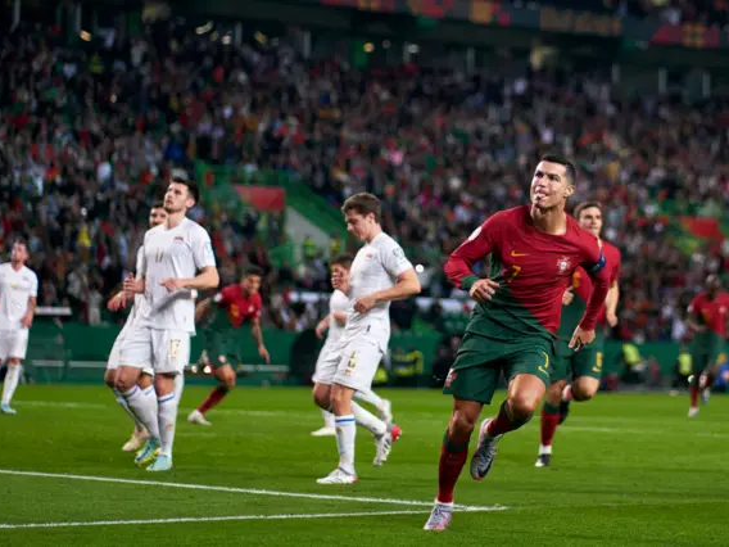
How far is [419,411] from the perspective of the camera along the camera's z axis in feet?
84.5

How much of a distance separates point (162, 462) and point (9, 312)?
33.9ft

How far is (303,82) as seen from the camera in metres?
48.8

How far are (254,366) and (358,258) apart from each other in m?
22.5

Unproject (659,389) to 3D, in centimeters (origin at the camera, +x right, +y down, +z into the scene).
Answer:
(798, 315, 4073)

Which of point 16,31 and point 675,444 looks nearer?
point 675,444

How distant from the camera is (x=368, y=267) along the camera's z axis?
13.3 meters

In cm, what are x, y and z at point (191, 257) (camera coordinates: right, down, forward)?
(-158, -15, 1378)

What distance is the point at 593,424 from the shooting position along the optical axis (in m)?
22.8

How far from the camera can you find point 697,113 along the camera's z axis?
198ft

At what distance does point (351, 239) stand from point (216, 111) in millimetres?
6203

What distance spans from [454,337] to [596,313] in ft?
88.5

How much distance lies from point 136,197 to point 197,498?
26.6m

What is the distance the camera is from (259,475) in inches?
526

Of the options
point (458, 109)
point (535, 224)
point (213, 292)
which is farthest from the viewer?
point (458, 109)

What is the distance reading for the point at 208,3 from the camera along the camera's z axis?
52.6m

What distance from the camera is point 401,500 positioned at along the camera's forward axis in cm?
1144

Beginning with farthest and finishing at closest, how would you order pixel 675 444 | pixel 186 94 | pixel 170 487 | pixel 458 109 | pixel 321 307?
pixel 458 109 → pixel 186 94 → pixel 321 307 → pixel 675 444 → pixel 170 487

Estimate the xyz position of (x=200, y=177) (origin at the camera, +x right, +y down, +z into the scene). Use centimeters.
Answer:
(-444, -260, 4093)

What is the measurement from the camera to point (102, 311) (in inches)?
1331

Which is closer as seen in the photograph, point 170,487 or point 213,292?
point 170,487

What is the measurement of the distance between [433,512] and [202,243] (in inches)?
196

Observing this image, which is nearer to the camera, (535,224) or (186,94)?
(535,224)
